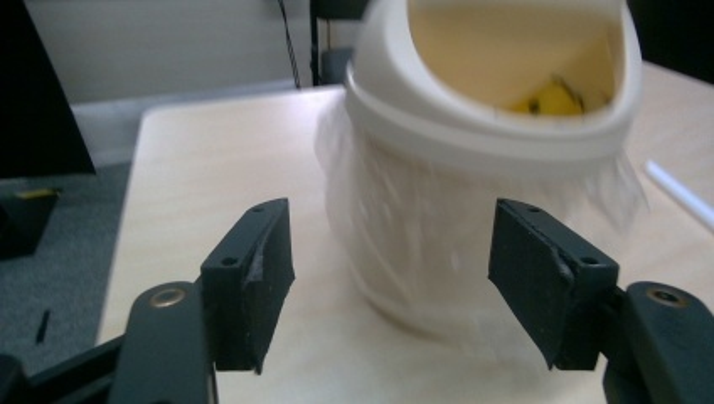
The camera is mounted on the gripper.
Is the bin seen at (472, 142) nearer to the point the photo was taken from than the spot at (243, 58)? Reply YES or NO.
YES

